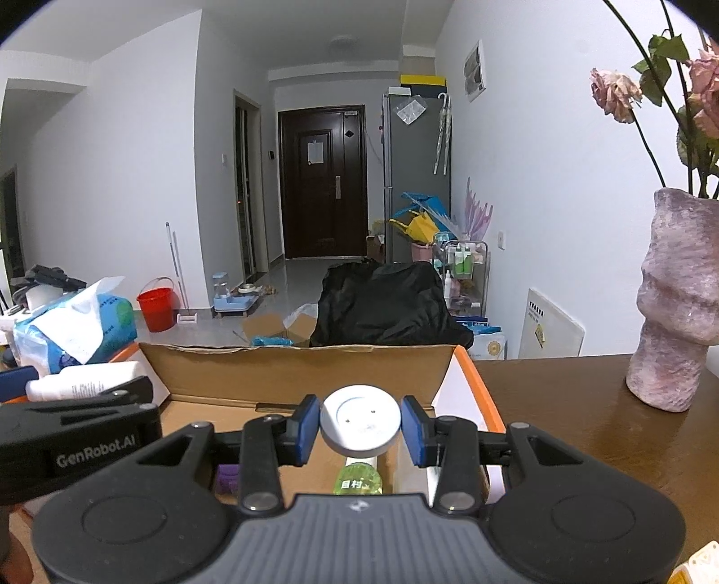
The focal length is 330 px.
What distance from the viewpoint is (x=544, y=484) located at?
57mm

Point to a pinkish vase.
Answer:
[673,305]

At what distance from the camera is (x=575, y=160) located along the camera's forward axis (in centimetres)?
80.7

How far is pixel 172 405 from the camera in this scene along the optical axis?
31.6cm

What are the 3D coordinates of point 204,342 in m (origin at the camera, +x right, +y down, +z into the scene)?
(-1.123, 0.129, 2.221)

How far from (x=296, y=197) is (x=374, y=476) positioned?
4.559 metres

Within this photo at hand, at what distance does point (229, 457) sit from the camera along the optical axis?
0.088 metres

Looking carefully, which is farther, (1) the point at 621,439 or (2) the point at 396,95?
(2) the point at 396,95

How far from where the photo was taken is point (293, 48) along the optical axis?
283.4 cm

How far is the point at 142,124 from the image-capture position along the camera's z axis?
193.2 cm

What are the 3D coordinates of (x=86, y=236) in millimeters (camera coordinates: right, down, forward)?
(-2574, -822, 2274)

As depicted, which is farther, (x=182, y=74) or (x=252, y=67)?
(x=252, y=67)

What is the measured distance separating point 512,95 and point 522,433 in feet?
5.421

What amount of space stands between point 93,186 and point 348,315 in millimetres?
2755

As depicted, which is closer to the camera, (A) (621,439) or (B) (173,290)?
(A) (621,439)

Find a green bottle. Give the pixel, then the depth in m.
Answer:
[359, 478], 0.201 m

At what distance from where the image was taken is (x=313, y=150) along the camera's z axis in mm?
4022

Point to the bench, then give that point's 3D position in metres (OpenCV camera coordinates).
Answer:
[584,431], at (0.219, 0.104, 0.262)

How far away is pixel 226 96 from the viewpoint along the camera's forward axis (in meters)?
2.427

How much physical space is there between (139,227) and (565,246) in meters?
2.907
